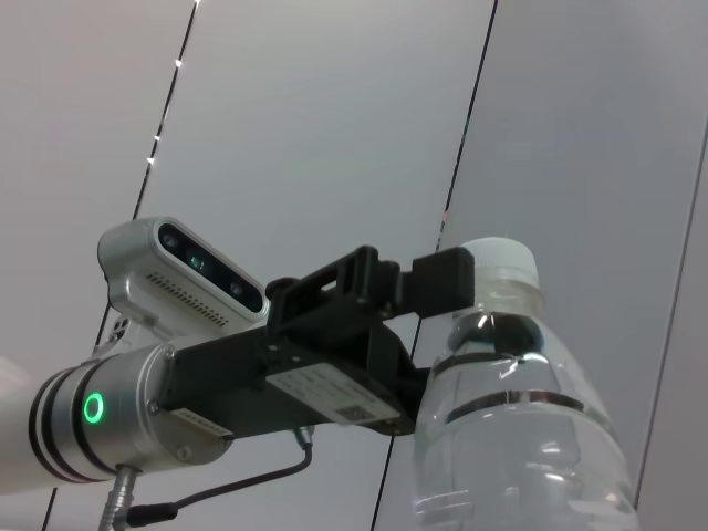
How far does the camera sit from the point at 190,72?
822 mm

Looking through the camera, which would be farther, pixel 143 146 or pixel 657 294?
pixel 143 146

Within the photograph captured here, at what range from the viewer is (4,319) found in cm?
74.5

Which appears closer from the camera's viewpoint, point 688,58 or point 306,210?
point 688,58

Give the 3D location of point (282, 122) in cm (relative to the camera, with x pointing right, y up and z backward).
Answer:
(-10.2, 18.7, -86.8)

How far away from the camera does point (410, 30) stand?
37.00 inches

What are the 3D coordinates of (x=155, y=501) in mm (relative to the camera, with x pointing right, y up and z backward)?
(-244, -279, -802)

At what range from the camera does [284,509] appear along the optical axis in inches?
34.03

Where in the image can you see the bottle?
(514, 420)

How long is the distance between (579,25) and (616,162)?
0.696 ft

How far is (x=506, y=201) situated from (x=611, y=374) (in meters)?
0.286

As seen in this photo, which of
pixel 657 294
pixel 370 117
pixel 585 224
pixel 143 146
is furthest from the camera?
pixel 370 117

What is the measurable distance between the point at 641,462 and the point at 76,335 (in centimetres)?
60.4

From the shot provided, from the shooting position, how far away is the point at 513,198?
0.830 metres

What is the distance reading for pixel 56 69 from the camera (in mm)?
767

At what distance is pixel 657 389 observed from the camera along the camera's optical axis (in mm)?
577

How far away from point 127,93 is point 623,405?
63.5 centimetres

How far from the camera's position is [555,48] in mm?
834
